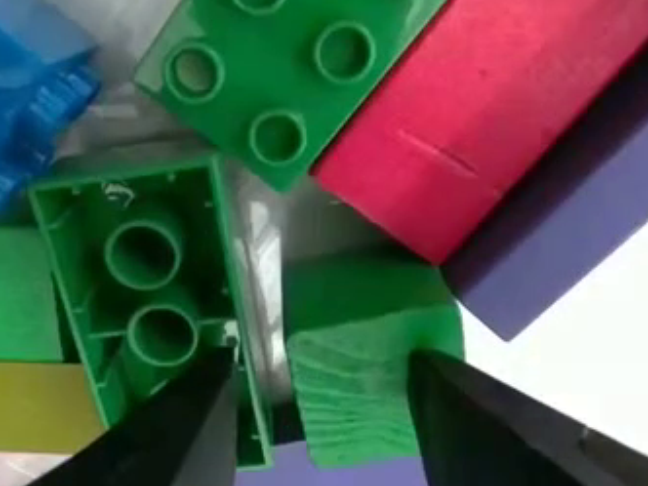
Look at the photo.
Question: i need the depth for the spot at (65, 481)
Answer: Approximately 0.060 m.

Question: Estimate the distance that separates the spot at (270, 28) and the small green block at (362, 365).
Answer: Roughly 0.057 m in a straight line.

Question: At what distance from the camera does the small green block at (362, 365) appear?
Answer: Roughly 0.109 m from the viewpoint.

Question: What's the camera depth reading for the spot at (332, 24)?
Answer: Roughly 0.096 m.

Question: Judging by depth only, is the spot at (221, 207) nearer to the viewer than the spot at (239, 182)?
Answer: yep

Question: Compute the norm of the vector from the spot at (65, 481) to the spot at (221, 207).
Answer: Looks like 0.053 m.

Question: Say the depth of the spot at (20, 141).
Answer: 0.093 m, roughly.

